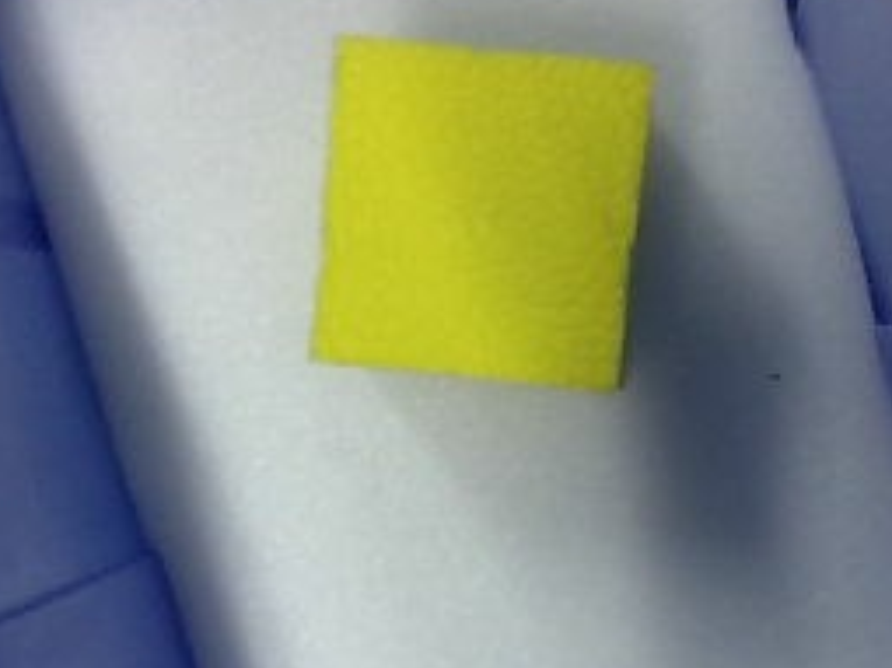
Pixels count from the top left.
How much is the width of the yellow block? Approx. 0.058 meters.
Depth reading at the yellow block? Approx. 0.305 meters.
